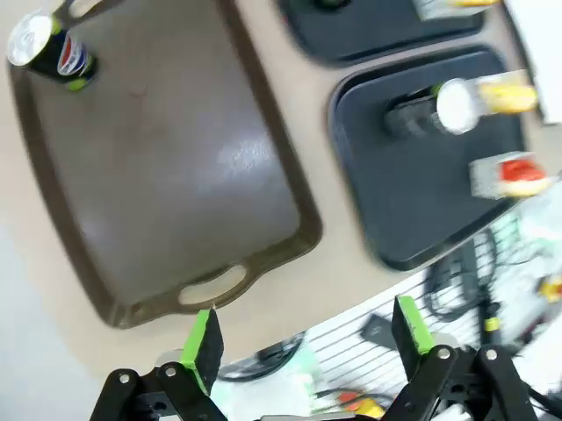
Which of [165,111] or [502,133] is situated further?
[502,133]

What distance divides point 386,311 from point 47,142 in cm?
65.2

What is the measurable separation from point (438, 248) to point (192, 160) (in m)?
0.373

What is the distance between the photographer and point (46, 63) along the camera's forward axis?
20.8 cm

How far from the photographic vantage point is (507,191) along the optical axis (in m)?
0.380

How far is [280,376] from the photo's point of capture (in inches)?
21.64

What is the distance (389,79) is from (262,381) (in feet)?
1.752

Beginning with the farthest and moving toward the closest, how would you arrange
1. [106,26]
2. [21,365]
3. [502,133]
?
[502,133] > [21,365] > [106,26]

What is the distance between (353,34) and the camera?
35.8 cm

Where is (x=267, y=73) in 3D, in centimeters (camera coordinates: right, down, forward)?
(-0.9, -16.8, 34.4)

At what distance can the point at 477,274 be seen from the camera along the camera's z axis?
0.605 metres

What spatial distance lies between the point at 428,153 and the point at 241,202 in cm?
28.0

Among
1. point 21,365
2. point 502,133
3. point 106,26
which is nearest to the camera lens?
point 106,26

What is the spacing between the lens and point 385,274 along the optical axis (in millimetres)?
435

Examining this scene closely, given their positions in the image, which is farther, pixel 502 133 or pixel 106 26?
pixel 502 133

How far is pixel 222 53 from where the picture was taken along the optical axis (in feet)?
1.066

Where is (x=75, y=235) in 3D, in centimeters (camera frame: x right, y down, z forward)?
(-22.7, 2.1, 31.5)

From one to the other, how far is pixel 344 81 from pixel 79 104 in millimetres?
317

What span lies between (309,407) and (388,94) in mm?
603

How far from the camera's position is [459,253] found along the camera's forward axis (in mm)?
591

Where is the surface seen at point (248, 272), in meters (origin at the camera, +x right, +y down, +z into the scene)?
(-0.032, 0.066, 0.377)

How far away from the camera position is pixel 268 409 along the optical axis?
48.7cm

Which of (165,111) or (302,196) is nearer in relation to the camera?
(165,111)
